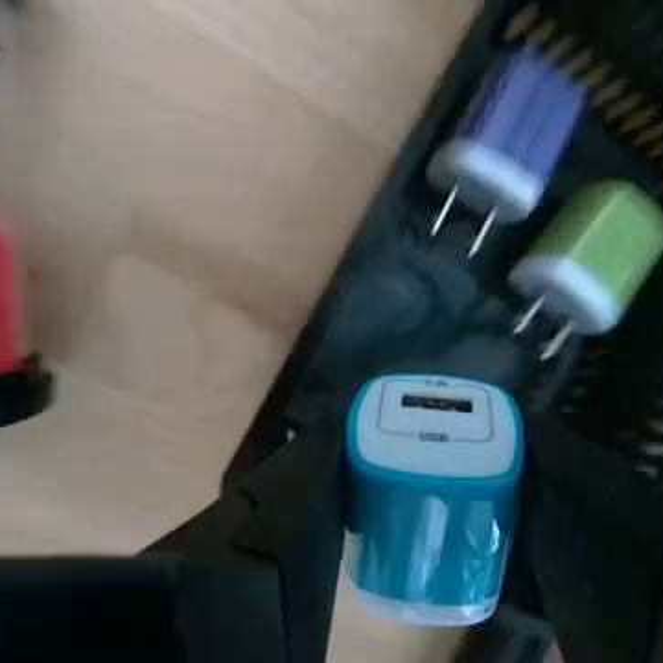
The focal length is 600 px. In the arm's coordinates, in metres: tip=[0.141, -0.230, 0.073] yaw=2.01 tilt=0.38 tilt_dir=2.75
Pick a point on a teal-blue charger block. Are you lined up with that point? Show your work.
Teal-blue charger block: pixel (433, 483)
Spot straight below the gripper: (428, 435)
Error right in the picture: about -0.009 m
Error up in the picture: about 0.001 m
Picture right, in the arm's axes = (cos(yaw), sin(yaw)) = (cos(2.01), sin(2.01)) = (-0.425, 0.905)
Picture up, in the arm's axes = (-sin(yaw), cos(yaw)) = (-0.905, -0.425)
Move = error right * picture right + error up * picture up = -0.009 * (-0.425, 0.905) + 0.001 * (-0.905, -0.425) = (0.003, -0.009) m
Target = tip + move = (0.141, -0.230) + (0.003, -0.009) = (0.144, -0.239) m
Length of the move = sqrt(0.003^2 + (-0.009)^2) = 0.009 m
Lined up (within 0.02 m)? 0.009 < 0.02, so yes
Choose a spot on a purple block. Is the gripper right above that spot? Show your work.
Purple block: pixel (509, 127)
Spot straight below the gripper: (428, 435)
Error right in the picture: about 0.041 m
Error up in the picture: about 0.068 m
Picture right, in the arm's axes = (cos(yaw), sin(yaw)) = (cos(2.01), sin(2.01)) = (-0.425, 0.905)
Picture up, in the arm's axes = (-sin(yaw), cos(yaw)) = (-0.905, -0.425)
Move = error right * picture right + error up * picture up = 0.041 * (-0.425, 0.905) + 0.068 * (-0.905, -0.425) = (-0.079, 0.008) m
Target = tip + move = (0.141, -0.230) + (-0.079, 0.008) = (0.062, -0.222) m
Length of the move = sqrt((-0.079)^2 + 0.008^2) = 0.079 m
Lined up (within 0.02 m)? 0.079 >= 0.02, so no
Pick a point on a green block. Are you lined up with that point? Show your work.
Green block: pixel (599, 249)
Spot straight below the gripper: (428, 435)
Error right in the picture: about 0.073 m
Error up in the picture: about 0.036 m
Picture right, in the arm's axes = (cos(yaw), sin(yaw)) = (cos(2.01), sin(2.01)) = (-0.425, 0.905)
Picture up, in the arm's axes = (-sin(yaw), cos(yaw)) = (-0.905, -0.425)
Move = error right * picture right + error up * picture up = 0.073 * (-0.425, 0.905) + 0.036 * (-0.905, -0.425) = (-0.064, 0.051) m
Target = tip + move = (0.141, -0.230) + (-0.064, 0.051) = (0.077, -0.179) m
Length of the move = sqrt((-0.064)^2 + 0.051^2) = 0.082 m
Lined up (within 0.02 m)? 0.082 >= 0.02, so no
